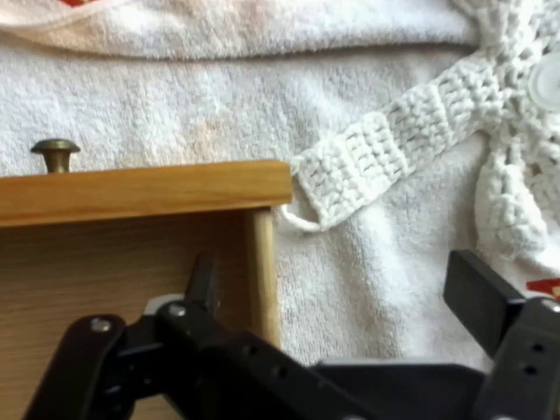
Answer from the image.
Depth of the point at (227, 56) from the viewer?
Answer: The point at (227, 56) sits about 0.240m away.
distance from camera to the point at (189, 206)?
Answer: 0.154m.
Report the depth value at the point at (438, 334).
Answer: The camera is 0.279m from the point at (438, 334).
